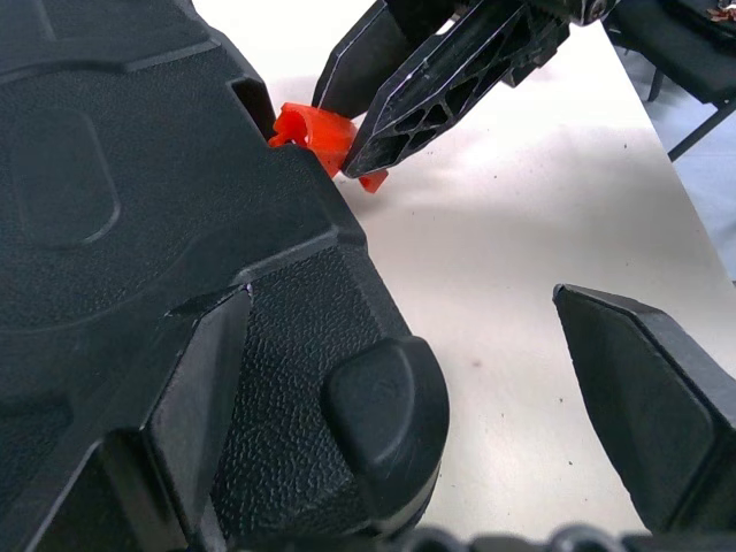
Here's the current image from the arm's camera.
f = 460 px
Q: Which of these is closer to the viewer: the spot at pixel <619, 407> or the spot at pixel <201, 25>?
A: It's the spot at pixel <619, 407>.
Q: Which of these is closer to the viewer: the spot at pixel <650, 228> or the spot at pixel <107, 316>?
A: It's the spot at pixel <107, 316>.
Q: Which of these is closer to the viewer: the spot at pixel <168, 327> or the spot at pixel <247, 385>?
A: It's the spot at pixel <168, 327>.
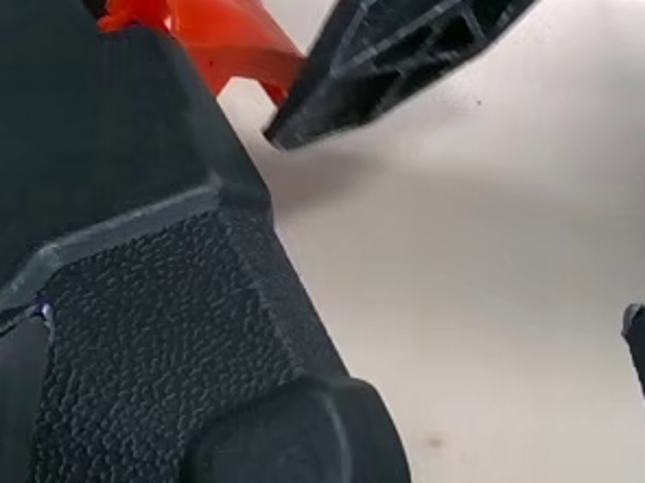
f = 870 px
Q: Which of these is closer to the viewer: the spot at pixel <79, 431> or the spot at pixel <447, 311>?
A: It's the spot at pixel <79, 431>.
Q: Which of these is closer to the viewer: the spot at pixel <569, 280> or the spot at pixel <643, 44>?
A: It's the spot at pixel <569, 280>.
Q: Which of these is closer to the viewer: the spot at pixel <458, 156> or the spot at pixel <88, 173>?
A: It's the spot at pixel <88, 173>.
